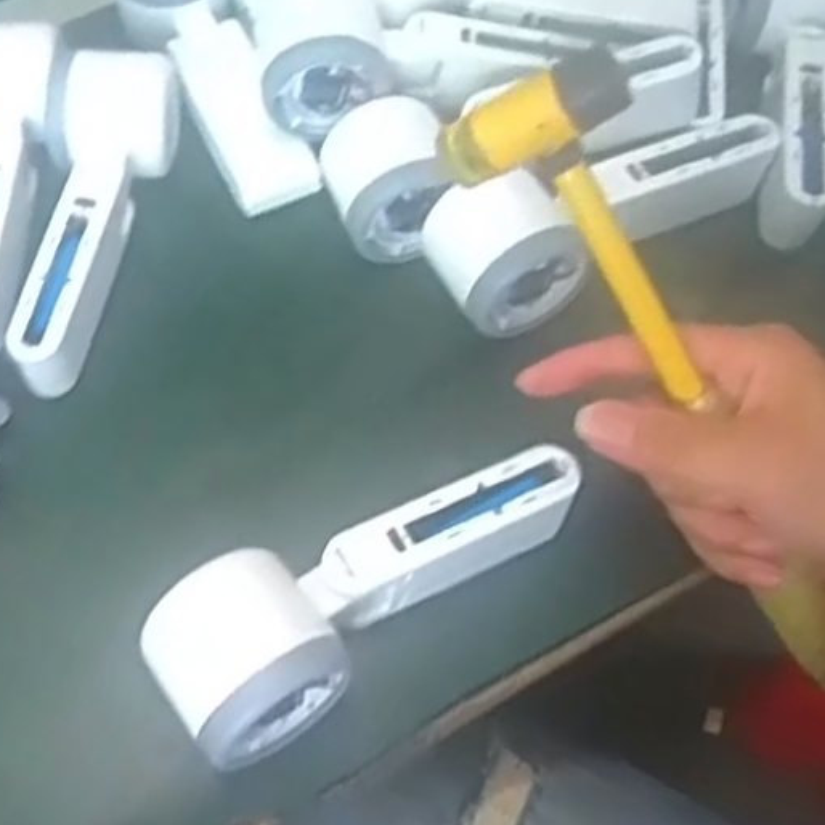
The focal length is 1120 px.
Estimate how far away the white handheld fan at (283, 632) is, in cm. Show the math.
Endpoints: (179, 722), (563, 447)
True size ≈ 17.4 cm
Size in pixels = √((563 − 179)² + (722 − 447)²) = 472 px
Distance = focal length × true size ÷ size in pixels = 1120 × 17.4 ÷ 472 = 41.3 cm
